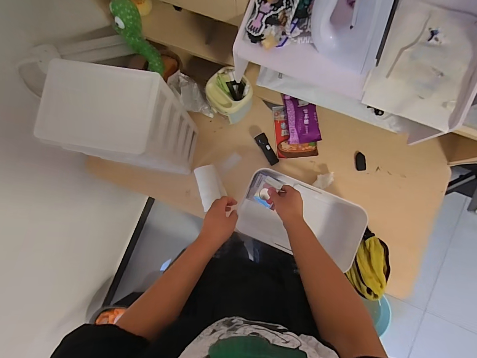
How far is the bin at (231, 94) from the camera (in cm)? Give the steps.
Edges: (210, 78), (249, 110)
Real size: about 13.6 cm
Size in pixels = sqrt((249 - 210)^2 + (110 - 78)^2) = 50 px
Focal length: about 240 px
Depth = focal length * real size / size in pixels = 240 * 13.6 / 50 = 65.3 cm
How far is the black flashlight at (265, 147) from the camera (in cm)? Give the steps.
Edges: (258, 134), (274, 164)
Real size: about 9.7 cm
Size in pixels = sqrt((274 - 258)^2 + (164 - 134)^2) = 34 px
Depth = focal length * real size / size in pixels = 240 * 9.7 / 34 = 68.5 cm
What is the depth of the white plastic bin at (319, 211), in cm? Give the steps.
Edges: (244, 196), (359, 244)
Real size: about 33.0 cm
Size in pixels = sqrt((359 - 244)^2 + (244 - 196)^2) = 125 px
Depth = focal length * real size / size in pixels = 240 * 33.0 / 125 = 63.4 cm
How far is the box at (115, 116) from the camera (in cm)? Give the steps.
Edges: (40, 100), (197, 132)
Real size: about 36.2 cm
Size in pixels = sqrt((197 - 40)^2 + (132 - 100)^2) = 160 px
Depth = focal length * real size / size in pixels = 240 * 36.2 / 160 = 54.3 cm
